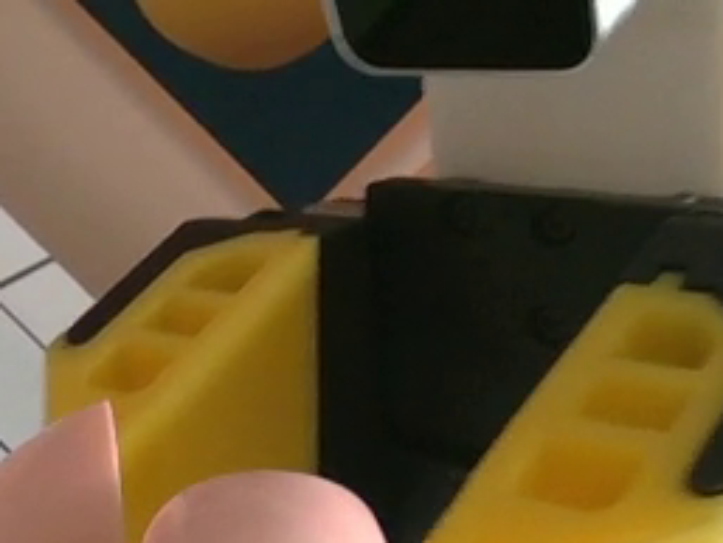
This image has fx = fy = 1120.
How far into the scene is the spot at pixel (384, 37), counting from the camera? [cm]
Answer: It's 17.0 centimeters away.
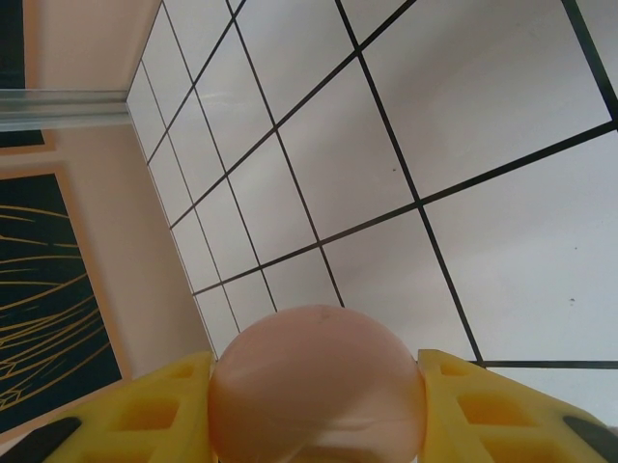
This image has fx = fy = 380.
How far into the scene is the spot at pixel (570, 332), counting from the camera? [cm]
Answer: It's 18.0 centimeters away.
